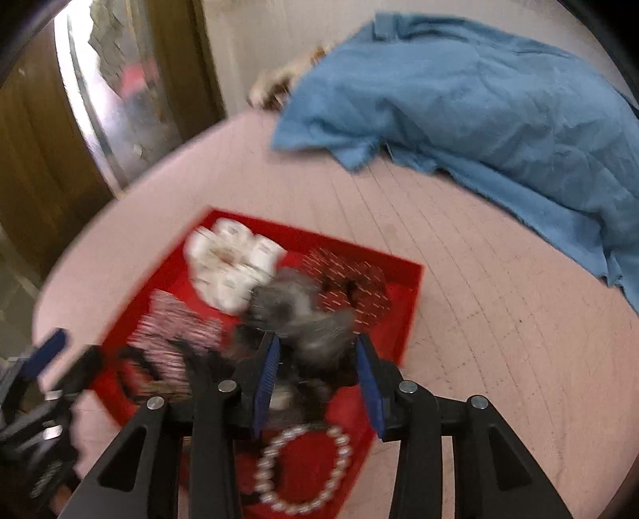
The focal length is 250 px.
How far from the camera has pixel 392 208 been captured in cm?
29.3

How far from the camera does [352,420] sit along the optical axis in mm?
152

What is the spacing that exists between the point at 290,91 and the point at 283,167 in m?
0.238

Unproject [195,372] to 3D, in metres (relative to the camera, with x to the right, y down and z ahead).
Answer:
(-0.078, 0.063, 0.137)

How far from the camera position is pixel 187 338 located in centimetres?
16.1

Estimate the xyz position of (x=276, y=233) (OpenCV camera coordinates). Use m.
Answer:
(-0.038, -0.041, 0.234)

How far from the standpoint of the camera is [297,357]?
12.5 cm

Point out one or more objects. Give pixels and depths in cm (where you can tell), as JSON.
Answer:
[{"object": "grey scrunchie", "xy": [299, 307], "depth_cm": 13.5}, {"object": "pearl bracelet", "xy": [303, 467]}, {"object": "tray", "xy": [403, 331]}]

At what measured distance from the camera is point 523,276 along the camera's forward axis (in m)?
0.214

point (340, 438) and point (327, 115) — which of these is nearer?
point (340, 438)

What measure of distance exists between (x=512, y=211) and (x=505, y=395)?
0.277 meters

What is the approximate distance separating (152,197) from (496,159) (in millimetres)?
607

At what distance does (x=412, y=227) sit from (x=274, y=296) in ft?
0.660

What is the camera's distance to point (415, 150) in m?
0.372

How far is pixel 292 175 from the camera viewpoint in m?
0.352

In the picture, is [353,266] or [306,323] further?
[353,266]

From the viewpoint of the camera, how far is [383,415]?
0.218 feet
